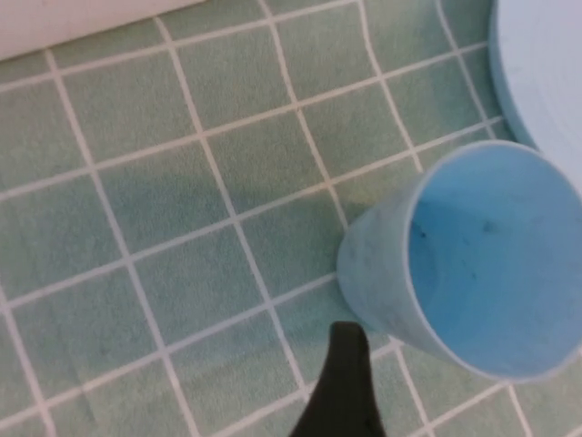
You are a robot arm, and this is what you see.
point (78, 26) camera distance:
26 cm
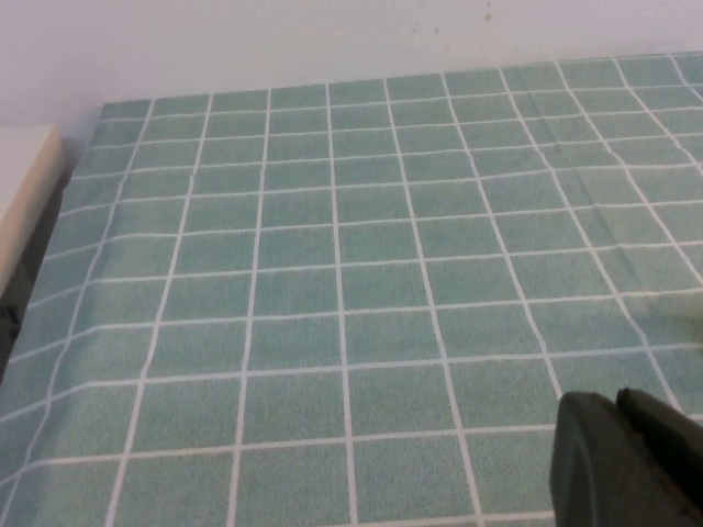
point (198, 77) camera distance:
56 cm
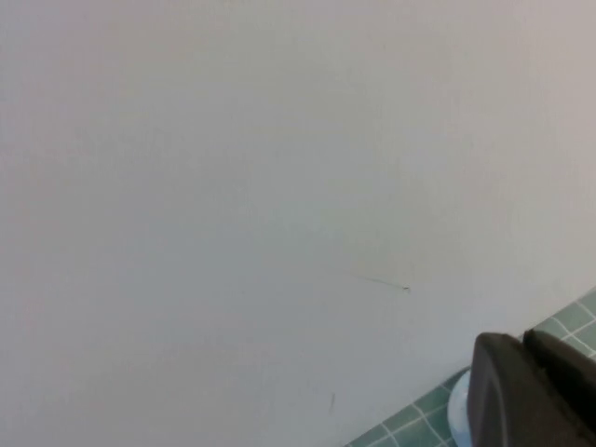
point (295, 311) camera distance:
56 cm
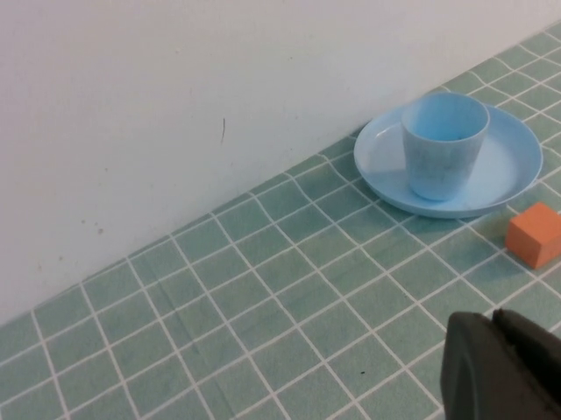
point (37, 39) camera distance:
40 cm
